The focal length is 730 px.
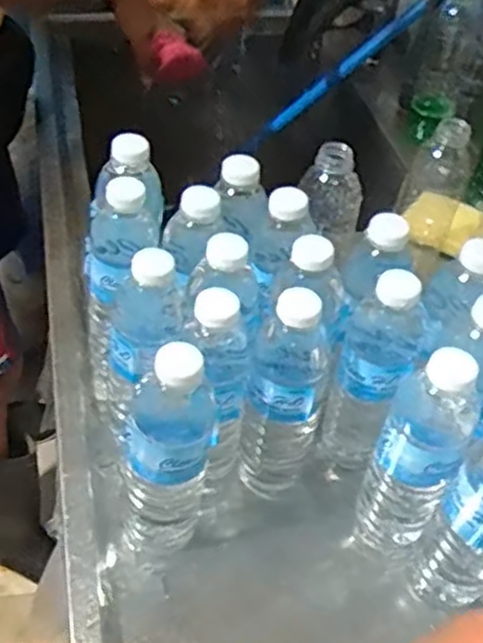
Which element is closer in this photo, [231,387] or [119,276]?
[231,387]

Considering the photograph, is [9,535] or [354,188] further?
[9,535]

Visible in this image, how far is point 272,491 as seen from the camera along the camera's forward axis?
0.647m

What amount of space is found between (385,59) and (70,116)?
503 millimetres

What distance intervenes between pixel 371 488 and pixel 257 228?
0.241 metres

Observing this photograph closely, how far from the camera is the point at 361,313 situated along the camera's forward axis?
0.584 metres

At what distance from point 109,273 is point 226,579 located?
0.274m

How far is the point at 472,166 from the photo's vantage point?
0.974 meters

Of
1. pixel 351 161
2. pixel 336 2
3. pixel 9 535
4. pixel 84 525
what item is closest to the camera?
pixel 84 525

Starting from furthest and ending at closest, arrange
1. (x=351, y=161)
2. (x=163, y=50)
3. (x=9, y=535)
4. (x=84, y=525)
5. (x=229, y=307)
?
(x=9, y=535)
(x=163, y=50)
(x=351, y=161)
(x=84, y=525)
(x=229, y=307)

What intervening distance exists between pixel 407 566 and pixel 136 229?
36.2cm

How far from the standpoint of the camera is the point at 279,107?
47.79 inches

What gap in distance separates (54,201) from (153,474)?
0.474m

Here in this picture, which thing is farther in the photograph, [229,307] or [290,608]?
[290,608]

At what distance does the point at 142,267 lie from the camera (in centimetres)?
52.1

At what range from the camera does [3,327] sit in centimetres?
103.4

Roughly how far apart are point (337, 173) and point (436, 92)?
17.44 inches

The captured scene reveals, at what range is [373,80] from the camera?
1.193 m

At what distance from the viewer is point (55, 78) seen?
1.079m

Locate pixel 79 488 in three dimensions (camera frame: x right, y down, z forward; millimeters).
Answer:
(-138, 143, 616)

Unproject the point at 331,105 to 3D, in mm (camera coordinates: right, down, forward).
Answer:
(146, -352, 1209)

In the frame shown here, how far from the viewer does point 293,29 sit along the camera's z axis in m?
0.900

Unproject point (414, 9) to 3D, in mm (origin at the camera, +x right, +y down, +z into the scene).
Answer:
(260, -469, 1128)
